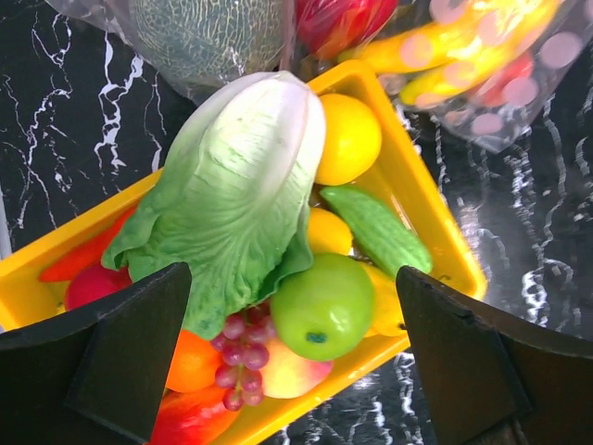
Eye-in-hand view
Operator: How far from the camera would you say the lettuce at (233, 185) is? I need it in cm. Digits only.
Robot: 21.5
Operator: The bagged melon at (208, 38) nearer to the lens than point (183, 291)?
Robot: No.
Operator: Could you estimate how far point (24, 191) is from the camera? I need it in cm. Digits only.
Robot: 34.4
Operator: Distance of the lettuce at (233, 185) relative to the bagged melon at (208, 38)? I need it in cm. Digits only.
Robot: 11.7
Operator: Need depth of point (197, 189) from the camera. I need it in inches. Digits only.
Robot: 8.3
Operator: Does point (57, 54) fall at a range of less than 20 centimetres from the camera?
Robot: No.
